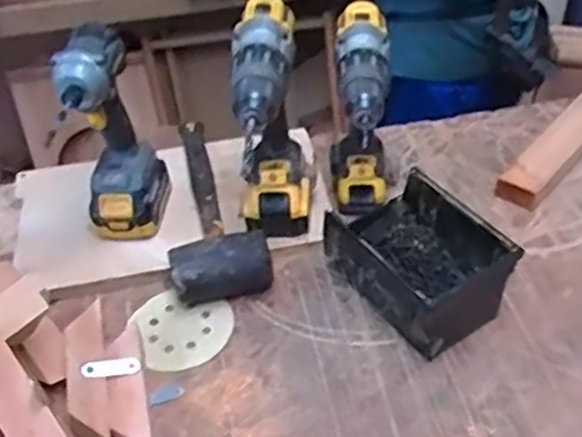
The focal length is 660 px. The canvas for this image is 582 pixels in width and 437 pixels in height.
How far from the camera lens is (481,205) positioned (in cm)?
88.3

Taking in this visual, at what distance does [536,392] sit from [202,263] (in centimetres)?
38.8

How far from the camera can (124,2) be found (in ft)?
5.407

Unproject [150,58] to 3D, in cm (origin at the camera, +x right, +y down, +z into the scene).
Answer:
(-35.6, -40.7, 176.9)

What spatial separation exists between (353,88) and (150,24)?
1.130 meters

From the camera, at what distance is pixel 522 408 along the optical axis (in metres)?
0.658

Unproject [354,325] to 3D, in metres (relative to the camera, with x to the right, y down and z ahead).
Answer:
(0.073, 0.123, 0.748)

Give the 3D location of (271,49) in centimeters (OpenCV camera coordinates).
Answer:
(-1.8, -16.7, 67.8)

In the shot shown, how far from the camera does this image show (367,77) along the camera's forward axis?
0.717 metres

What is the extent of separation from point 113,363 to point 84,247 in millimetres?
220

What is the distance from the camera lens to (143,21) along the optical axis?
1.697 m

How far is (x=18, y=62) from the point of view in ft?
5.503

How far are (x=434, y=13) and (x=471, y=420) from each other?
0.721 metres

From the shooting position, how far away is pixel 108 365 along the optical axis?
0.675 metres

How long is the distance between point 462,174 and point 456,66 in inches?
13.14

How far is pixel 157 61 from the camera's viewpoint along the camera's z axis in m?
1.786

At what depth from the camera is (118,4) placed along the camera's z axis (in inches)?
64.60

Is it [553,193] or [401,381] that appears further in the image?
[553,193]

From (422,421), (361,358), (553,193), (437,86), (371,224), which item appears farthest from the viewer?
(437,86)

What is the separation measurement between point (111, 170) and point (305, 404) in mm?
375

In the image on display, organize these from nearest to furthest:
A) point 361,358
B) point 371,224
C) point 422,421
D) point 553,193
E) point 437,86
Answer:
point 422,421
point 361,358
point 371,224
point 553,193
point 437,86

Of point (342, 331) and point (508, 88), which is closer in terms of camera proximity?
point (342, 331)

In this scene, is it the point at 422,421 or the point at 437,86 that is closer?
the point at 422,421
